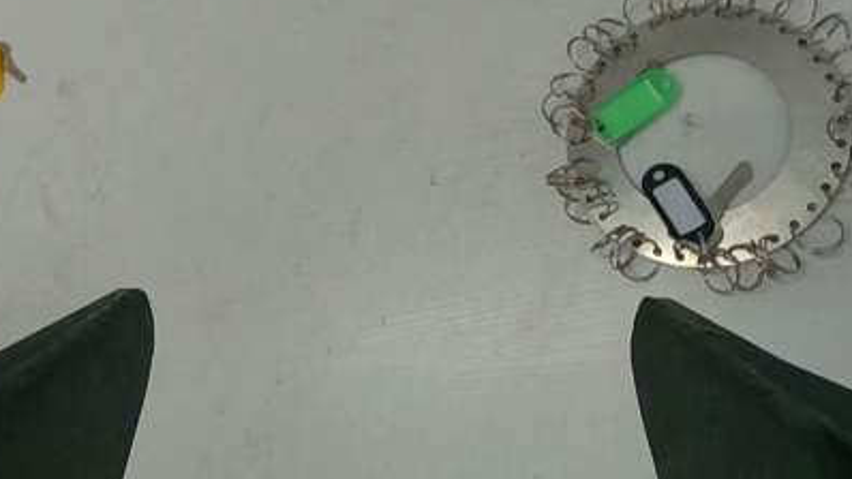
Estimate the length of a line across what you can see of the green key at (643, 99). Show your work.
True size ≈ 5.0 cm
Opposite edges: (596, 136), (672, 77)
Size in pixels = √((672 − 596)² + (136 − 77)²) = 96 px
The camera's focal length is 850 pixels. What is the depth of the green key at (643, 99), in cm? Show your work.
Depth = focal length × true size ÷ size in pixels = 850 × 5.0 ÷ 96 = 44.3 cm
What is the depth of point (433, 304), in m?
0.473
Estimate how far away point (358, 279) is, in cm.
49.6
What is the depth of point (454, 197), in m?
0.482
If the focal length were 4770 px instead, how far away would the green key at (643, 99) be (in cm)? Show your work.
Depth = focal length × true size ÷ size in pixels = 4770 × 5.0 ÷ 96 = 248.4 cm
